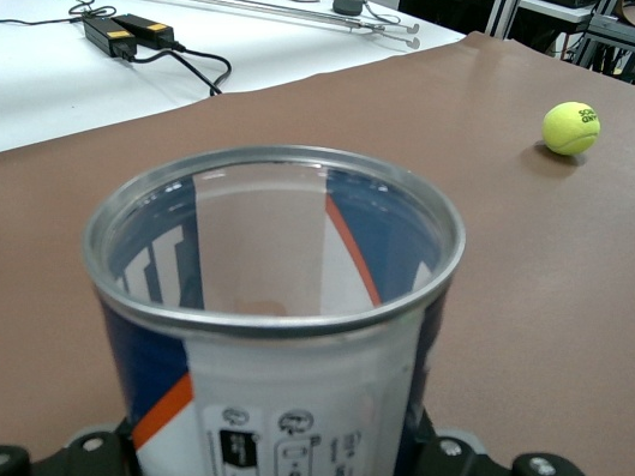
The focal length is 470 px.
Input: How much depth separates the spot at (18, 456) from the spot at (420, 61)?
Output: 28.7 inches.
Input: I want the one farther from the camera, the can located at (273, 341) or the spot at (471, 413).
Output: The spot at (471, 413).
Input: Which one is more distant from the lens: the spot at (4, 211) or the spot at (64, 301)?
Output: The spot at (4, 211).
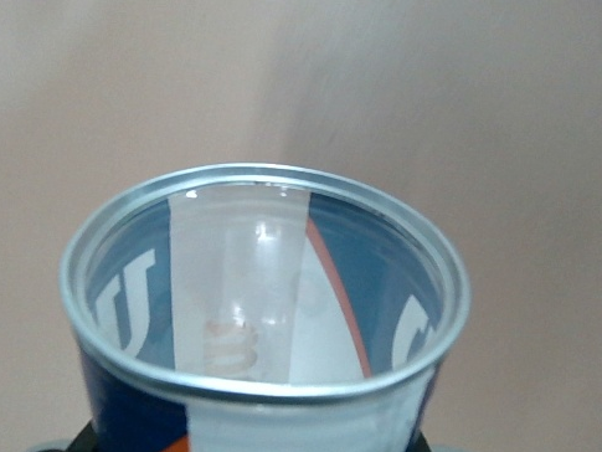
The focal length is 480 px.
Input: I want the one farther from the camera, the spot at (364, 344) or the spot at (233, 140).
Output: The spot at (233, 140).
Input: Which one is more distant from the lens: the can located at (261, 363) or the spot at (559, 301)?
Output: The spot at (559, 301).
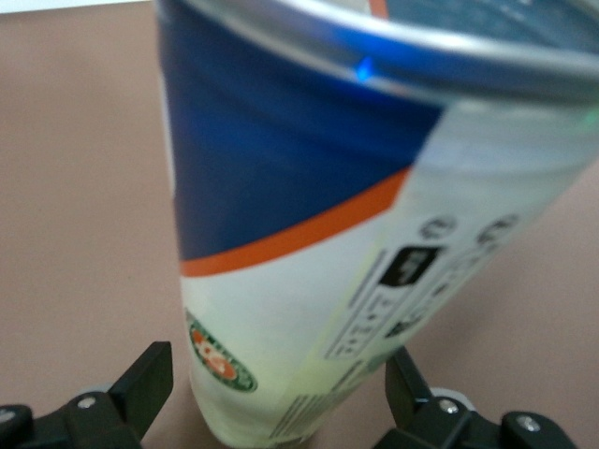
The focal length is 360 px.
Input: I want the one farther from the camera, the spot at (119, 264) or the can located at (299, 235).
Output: The spot at (119, 264).
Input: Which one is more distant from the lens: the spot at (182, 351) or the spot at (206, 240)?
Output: The spot at (182, 351).
